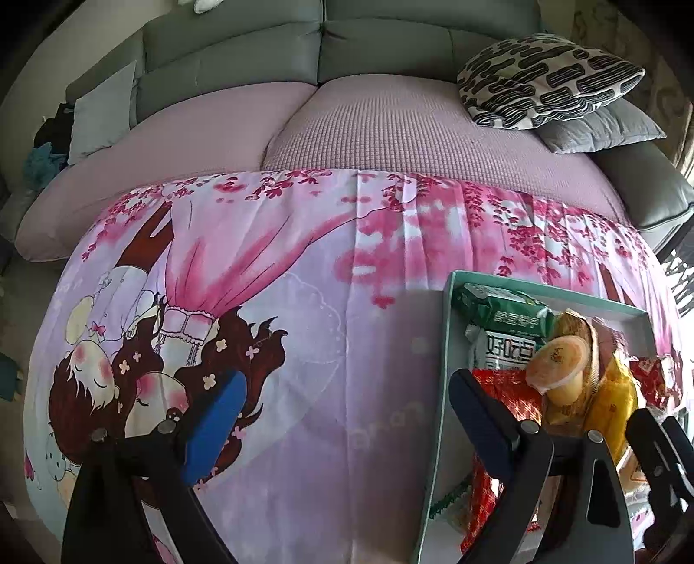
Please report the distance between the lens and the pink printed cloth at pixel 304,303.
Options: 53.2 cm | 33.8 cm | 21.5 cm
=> 21.5 cm
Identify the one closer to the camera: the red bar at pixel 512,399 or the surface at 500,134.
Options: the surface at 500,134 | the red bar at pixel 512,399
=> the red bar at pixel 512,399
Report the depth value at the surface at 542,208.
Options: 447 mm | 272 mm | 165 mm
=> 272 mm
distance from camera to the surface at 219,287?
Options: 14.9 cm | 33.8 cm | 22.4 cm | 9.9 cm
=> 22.4 cm
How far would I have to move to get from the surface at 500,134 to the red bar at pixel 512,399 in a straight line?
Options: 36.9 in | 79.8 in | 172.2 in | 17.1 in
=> 17.1 in
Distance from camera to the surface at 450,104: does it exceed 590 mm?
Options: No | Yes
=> No
